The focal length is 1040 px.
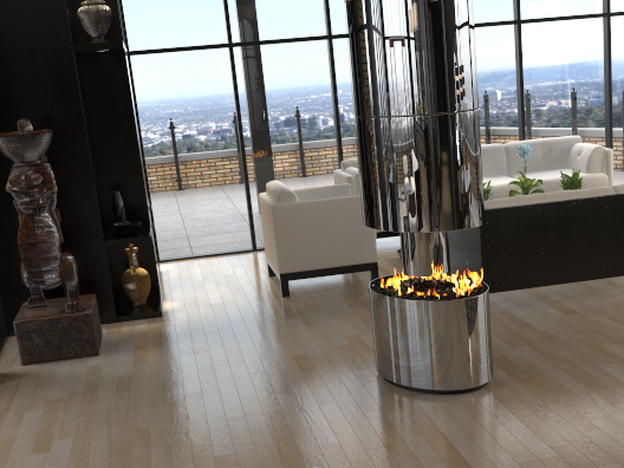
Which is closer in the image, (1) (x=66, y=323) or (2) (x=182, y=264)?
(1) (x=66, y=323)

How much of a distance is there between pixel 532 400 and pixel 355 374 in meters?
1.20

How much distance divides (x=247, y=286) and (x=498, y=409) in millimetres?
4134

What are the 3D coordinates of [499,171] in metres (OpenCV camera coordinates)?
(1.93, -0.63, 10.80)

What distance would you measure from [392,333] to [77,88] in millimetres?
3432

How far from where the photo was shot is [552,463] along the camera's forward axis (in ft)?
14.6

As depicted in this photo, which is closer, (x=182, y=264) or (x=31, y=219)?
(x=31, y=219)

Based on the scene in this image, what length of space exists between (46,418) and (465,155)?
273 centimetres

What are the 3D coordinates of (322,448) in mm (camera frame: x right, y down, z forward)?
(45, 1029, 4953)

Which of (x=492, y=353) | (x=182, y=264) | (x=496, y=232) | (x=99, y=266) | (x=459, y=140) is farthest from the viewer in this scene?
(x=182, y=264)

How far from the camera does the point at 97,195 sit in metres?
8.11

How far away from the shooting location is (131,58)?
10490 mm

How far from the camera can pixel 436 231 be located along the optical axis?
541cm

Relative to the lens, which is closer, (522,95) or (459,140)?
(459,140)

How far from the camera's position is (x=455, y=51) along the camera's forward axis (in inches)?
208

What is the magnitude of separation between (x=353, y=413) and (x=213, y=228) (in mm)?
5612

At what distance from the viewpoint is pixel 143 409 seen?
5870 mm

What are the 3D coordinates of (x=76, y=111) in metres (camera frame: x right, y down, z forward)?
(-1.70, -0.87, 7.91)

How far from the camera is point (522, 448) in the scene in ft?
15.3

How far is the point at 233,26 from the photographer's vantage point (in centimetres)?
1059

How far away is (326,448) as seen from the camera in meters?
4.94

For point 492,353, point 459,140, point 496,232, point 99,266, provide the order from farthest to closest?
point 99,266 > point 496,232 > point 492,353 > point 459,140

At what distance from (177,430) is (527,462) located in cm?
191
